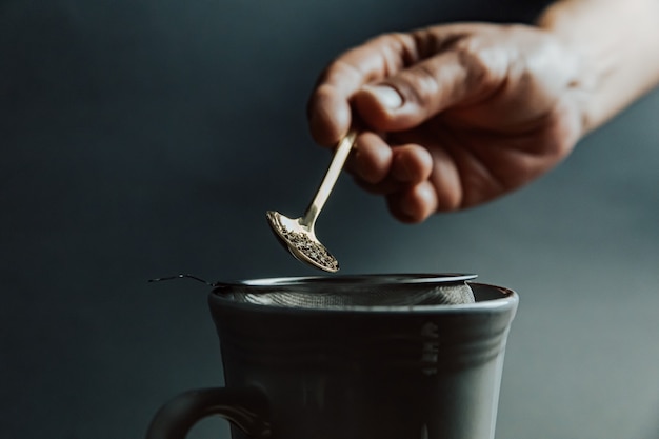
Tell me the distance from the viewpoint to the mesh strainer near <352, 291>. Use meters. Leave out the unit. 0.328
